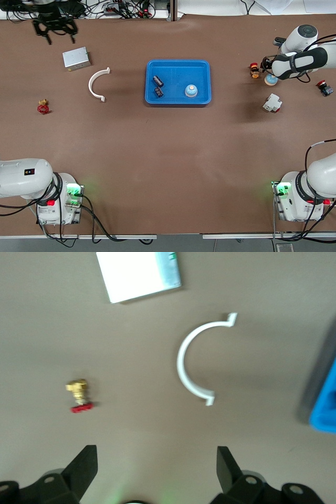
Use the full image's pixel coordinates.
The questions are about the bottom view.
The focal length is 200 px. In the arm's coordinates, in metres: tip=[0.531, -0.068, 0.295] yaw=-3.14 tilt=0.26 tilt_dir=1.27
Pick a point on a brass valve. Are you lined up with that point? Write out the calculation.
Brass valve: pixel (80, 393)
Spot straight below the gripper: (175, 362)
Gap right in the picture ~ -0.223 m
Gap up in the picture ~ -0.072 m
Picture right, in the arm's axes = (cos(yaw), sin(yaw)) = (cos(-3.14), sin(-3.14)) = (-1.000, -0.002)
Picture up, in the arm's axes = (-sin(yaw), cos(yaw)) = (0.002, -1.000)
Move = gap right * picture right + gap up * picture up = -0.223 * (-1.000, -0.002) + (-0.072) * (0.002, -1.000) = (0.223, 0.072) m
Goal = tip + move = (0.531, -0.068) + (0.223, 0.072) = (0.754, 0.004) m
Length of the move = sqrt(0.223**2 + 0.072**2) = 0.234 m
Lined up (within 0.02 m)? 0.234 >= 0.02, so no
